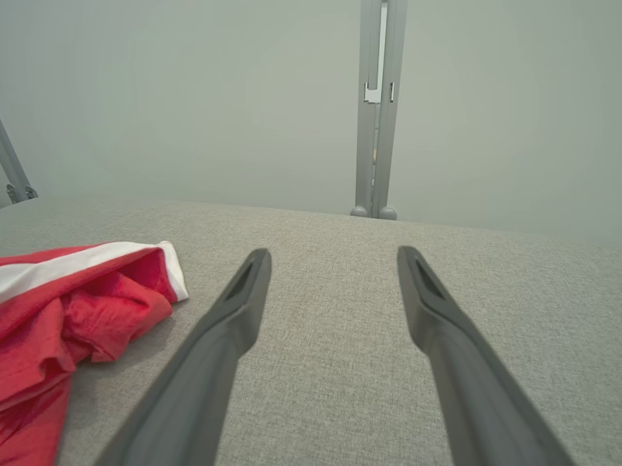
**How far away does the surface at 60,308 sit from the point where this was shot?**
Close to 19.6 cm.

**Tell me how far it is between the surface at 129,221 and the surface at 177,383.**
Straight line: 42.4 cm.

**Who's farther from the camera here, the surface at 129,221 or the surface at 516,37?**
The surface at 516,37.

**Out of the surface at 184,39 and the surface at 177,383, which one is the farther away?**
Looks like the surface at 184,39.

**Tell me how far into the scene the surface at 158,410 sits, measured from the camera.**
Somewhere near 5.8 cm.

**Give the depth of the surface at 136,229 relative to the camera.**
It's about 40.1 cm away.

